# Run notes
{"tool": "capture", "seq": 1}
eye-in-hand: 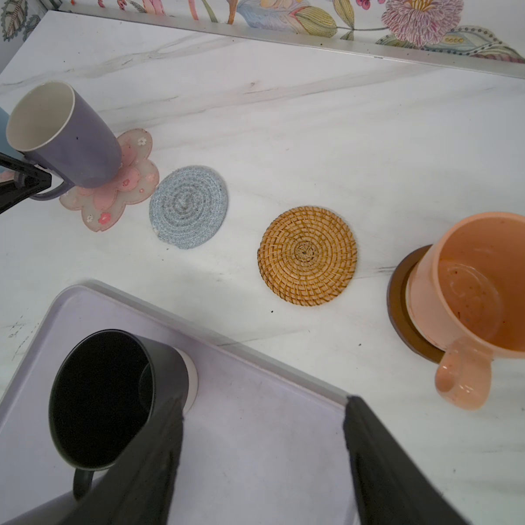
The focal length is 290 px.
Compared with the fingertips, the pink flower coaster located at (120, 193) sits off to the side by 200 millimeters to the left.
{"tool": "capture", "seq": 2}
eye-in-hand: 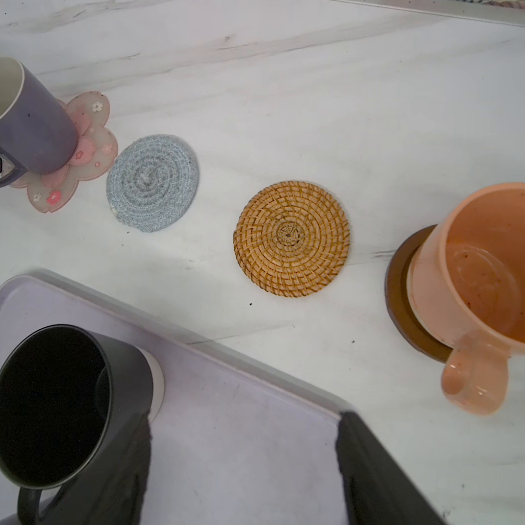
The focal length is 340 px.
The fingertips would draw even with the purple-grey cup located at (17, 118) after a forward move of 276 millimeters.
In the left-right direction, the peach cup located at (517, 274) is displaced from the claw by 204 millimeters to the right.
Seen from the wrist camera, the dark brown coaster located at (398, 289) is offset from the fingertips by 128 millimeters to the right.
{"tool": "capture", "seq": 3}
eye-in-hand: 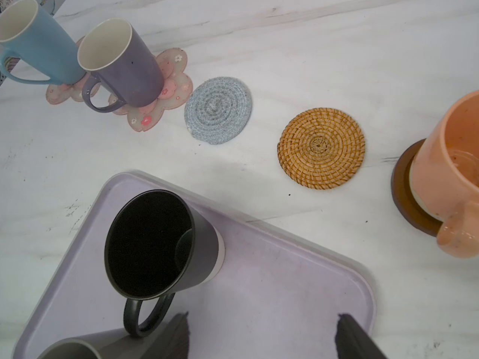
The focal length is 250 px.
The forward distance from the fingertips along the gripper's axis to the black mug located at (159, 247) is 164 millimeters.
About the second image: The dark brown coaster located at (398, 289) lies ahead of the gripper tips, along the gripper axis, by 175 millimeters.
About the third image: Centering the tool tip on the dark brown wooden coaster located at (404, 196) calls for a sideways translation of 154 millimeters to the right.
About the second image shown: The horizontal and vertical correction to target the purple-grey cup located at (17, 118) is 219 millimeters to the left and 44 millimeters up.
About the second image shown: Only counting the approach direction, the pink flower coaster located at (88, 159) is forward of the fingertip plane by 335 millimeters.
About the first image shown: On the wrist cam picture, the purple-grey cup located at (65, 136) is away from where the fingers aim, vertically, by 51 millimeters up.
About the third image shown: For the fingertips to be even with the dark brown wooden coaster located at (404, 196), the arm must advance 182 millimeters.
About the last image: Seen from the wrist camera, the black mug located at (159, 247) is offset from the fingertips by 118 millimeters to the left.
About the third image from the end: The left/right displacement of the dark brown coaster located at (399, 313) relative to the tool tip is 130 millimeters to the right.
